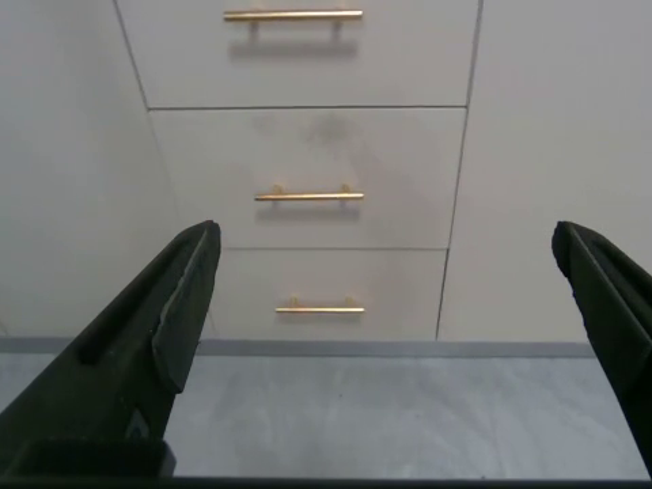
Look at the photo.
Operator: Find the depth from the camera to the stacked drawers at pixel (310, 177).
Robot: 600 mm from the camera.
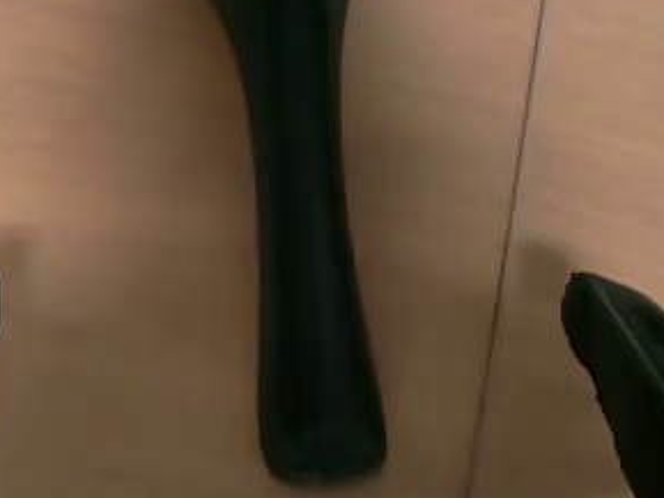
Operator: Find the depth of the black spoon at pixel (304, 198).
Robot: 152 mm from the camera.
